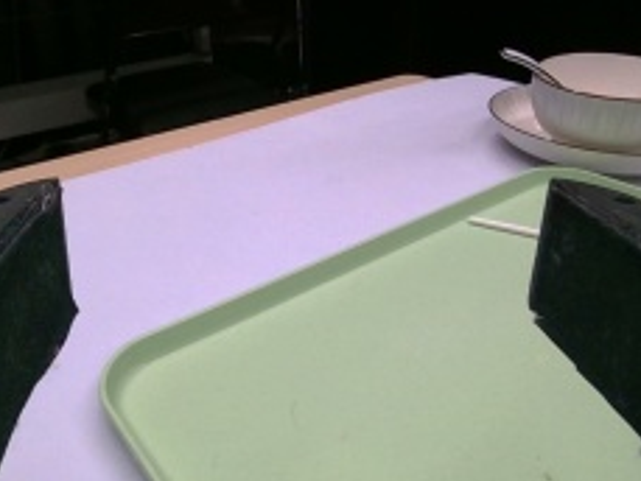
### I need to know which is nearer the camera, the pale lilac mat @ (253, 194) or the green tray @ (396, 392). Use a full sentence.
In the comparison between the pale lilac mat @ (253, 194) and the green tray @ (396, 392), the closer to the camera is the green tray.

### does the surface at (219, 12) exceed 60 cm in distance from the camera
yes

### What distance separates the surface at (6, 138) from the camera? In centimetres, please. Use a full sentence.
From where the picture was taken, the surface at (6, 138) is about 158.8 cm away.

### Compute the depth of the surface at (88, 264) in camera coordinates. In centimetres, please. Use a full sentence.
Along the camera's viewing axis, the surface at (88, 264) is 36.4 cm out.

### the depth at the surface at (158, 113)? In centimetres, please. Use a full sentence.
Along the camera's viewing axis, the surface at (158, 113) is 126.6 cm out.

